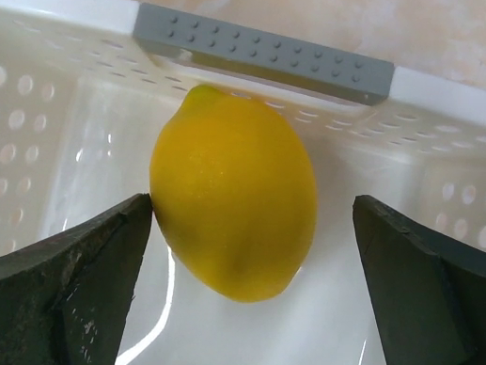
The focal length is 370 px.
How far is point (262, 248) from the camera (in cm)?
12.6
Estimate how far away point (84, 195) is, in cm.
19.0
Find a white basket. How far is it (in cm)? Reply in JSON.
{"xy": [18, 103], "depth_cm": 15.1}
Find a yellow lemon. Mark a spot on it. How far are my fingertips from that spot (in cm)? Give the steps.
Where the fingertips would meet: pixel (253, 202), depth ≈ 14.9 cm
Yellow lemon: pixel (235, 191), depth ≈ 12.2 cm
Forward = object depth − fingertip depth = 12.2 − 14.9 = -2.7 cm
Right of the fingertips ≈ -0.5 cm
Down from the fingertips ≈ -0.7 cm
Straight-line distance = √(forward² + right² + down²) = √((-2.7)² + (-0.5)² + (-0.7)²) = 2.8 cm
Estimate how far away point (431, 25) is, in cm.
19.6
